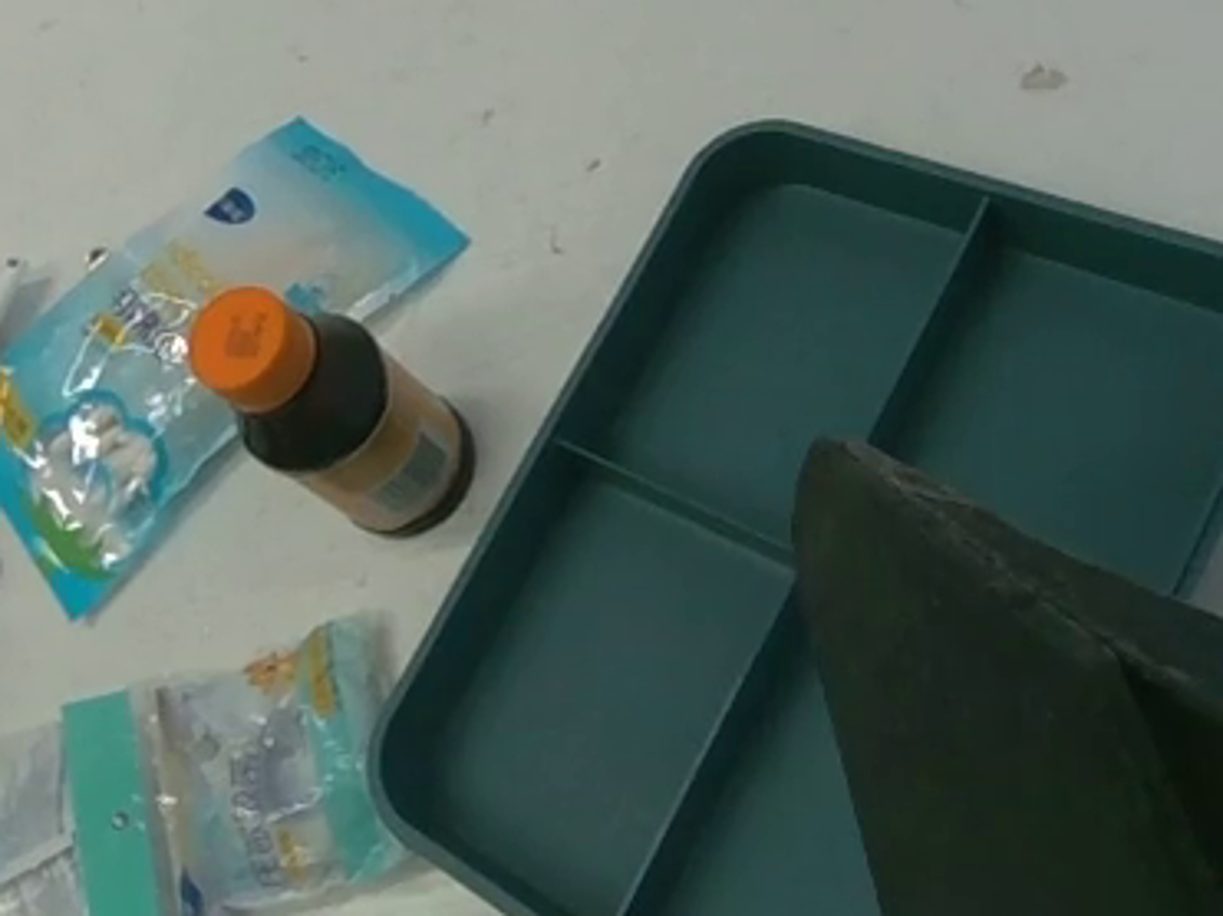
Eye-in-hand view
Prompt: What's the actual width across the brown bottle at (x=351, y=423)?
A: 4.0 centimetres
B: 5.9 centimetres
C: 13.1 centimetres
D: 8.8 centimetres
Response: A

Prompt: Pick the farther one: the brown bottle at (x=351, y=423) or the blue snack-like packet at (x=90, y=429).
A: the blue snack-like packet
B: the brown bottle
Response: A

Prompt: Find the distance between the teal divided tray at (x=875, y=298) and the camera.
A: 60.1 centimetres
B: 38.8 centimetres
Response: B

